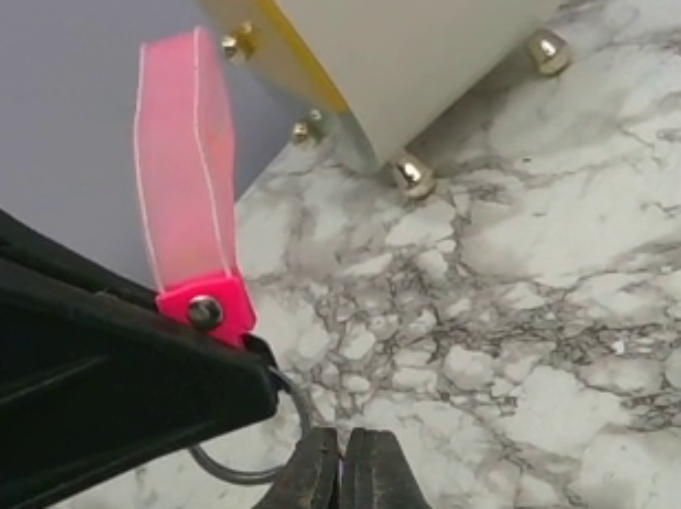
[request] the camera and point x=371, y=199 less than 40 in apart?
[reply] yes
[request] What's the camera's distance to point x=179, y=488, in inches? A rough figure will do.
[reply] roughly 21 in
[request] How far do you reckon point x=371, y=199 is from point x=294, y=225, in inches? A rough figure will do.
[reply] roughly 3 in
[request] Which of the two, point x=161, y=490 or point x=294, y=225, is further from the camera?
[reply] point x=294, y=225
